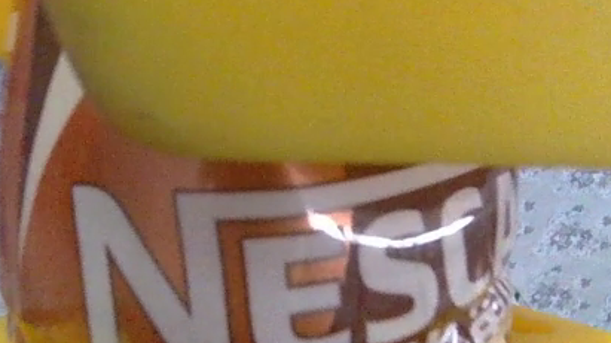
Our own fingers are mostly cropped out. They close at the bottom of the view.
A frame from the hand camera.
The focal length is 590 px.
To aim at the copper-brown Nescafe bottle, where should the TCP go, across and up or down? Answer: Correction is 0.6 cm left and 3.3 cm up.
